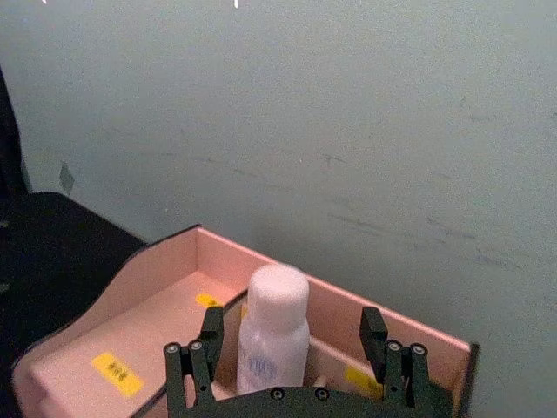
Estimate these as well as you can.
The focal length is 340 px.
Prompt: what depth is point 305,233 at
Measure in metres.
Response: 0.394 m.

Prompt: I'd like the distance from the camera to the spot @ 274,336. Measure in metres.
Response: 0.195 m.

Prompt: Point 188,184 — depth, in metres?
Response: 0.493 m.

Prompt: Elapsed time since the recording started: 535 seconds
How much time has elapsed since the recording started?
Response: 535 seconds have elapsed since the recording started.

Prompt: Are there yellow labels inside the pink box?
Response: Yes, there are yellow labels inside the pink box.

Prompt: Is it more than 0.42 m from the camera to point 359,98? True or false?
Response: False.

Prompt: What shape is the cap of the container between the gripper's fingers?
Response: The cap is roughly cylindrical with a rounded top edge.

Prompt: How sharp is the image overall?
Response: Slightly soft and grainy

